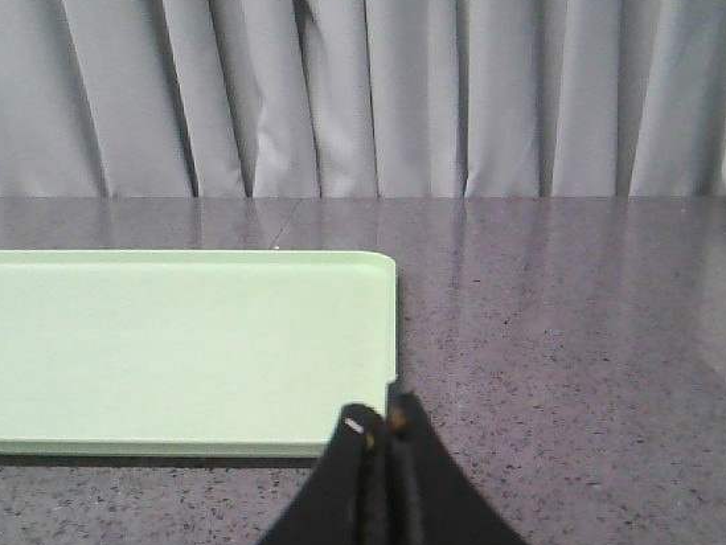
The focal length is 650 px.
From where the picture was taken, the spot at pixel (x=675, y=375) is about 35.1 cm away.
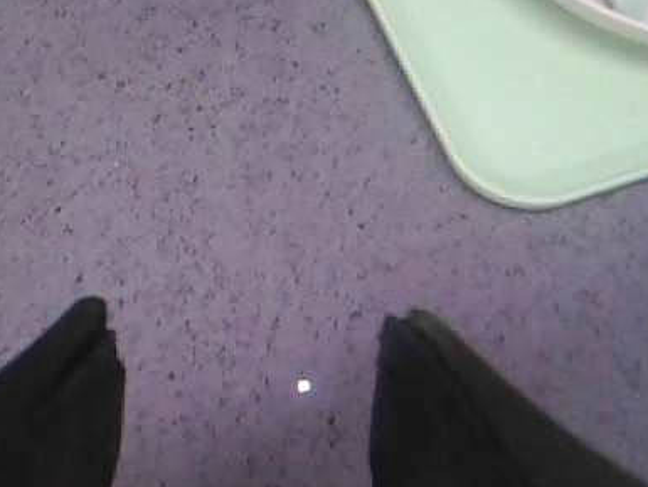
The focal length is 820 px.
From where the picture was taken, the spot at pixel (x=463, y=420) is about 9.4 cm away.
